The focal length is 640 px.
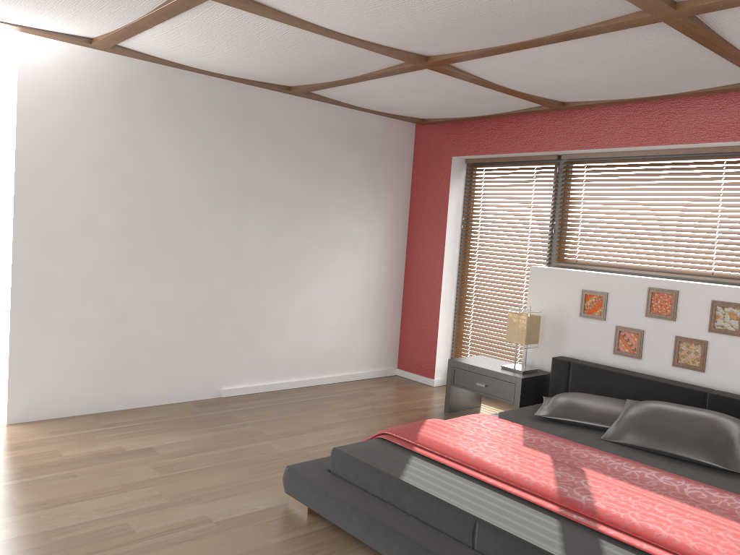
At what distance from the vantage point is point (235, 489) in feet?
10.9

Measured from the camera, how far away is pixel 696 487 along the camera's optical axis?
2850 millimetres

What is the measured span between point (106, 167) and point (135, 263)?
2.23 feet

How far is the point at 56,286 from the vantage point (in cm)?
417

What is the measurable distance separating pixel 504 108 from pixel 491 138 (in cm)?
66

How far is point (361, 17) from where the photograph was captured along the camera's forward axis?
288cm

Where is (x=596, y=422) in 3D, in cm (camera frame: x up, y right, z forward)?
(-85, 133, 375)

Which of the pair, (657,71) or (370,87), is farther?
(370,87)

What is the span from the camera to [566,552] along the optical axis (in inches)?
88.5

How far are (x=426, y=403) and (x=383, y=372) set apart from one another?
92 centimetres

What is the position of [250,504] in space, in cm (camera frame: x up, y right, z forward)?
(-112, -59, 315)

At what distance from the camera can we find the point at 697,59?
321cm

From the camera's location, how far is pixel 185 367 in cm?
481

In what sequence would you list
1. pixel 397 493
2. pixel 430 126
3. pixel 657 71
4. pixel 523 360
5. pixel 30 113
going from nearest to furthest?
pixel 397 493 → pixel 657 71 → pixel 30 113 → pixel 523 360 → pixel 430 126

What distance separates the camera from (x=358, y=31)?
124 inches

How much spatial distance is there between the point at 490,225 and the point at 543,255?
2.07 feet

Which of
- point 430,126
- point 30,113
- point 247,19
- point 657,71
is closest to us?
point 247,19

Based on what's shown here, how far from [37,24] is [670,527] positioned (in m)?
3.84

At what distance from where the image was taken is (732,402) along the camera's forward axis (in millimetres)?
3735

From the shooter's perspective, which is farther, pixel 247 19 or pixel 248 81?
pixel 248 81

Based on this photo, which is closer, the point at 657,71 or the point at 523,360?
the point at 657,71

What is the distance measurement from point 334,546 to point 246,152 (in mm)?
3150

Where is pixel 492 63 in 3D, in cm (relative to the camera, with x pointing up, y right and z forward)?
(120, 68, 358)
